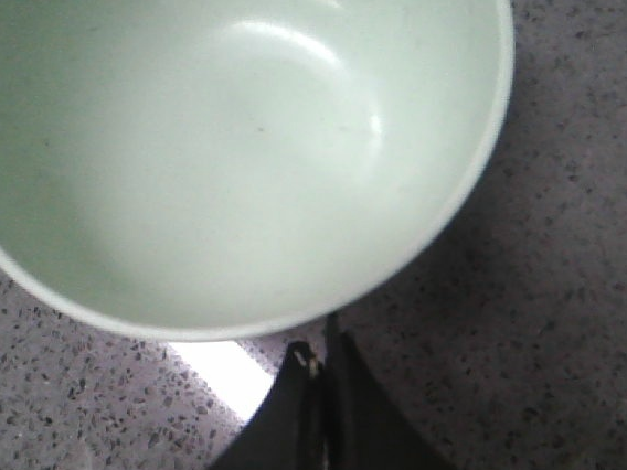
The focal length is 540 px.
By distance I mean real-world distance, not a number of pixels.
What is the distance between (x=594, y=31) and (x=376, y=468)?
15.8 cm

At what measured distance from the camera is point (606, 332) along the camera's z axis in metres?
0.15

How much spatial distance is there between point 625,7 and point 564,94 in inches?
1.40

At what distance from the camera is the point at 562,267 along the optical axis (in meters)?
0.15

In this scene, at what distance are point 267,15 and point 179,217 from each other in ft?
0.24

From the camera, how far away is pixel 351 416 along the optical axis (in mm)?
83

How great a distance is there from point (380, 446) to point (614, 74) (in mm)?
145

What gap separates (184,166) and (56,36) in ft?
0.16

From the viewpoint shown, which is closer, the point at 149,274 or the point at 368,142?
the point at 149,274

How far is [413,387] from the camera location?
15.2 centimetres

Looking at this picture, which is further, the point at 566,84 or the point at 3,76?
the point at 566,84

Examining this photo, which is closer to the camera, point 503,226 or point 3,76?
point 3,76

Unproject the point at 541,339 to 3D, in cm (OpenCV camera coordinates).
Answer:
(6.3, 2.9, 15.1)

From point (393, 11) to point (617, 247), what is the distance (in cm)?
9.2

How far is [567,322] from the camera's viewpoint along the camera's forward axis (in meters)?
0.15

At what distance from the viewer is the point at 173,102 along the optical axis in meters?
0.17

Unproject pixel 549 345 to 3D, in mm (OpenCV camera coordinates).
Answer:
(65, 31, 150)

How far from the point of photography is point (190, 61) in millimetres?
176

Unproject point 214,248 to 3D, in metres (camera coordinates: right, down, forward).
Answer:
(-0.029, 0.004, 0.157)

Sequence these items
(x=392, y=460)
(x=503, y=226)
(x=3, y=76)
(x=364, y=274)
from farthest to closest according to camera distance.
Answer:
(x=503, y=226) → (x=3, y=76) → (x=364, y=274) → (x=392, y=460)

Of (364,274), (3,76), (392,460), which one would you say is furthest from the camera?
(3,76)

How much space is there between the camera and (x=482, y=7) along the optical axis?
0.12 metres

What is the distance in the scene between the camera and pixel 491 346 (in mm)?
152
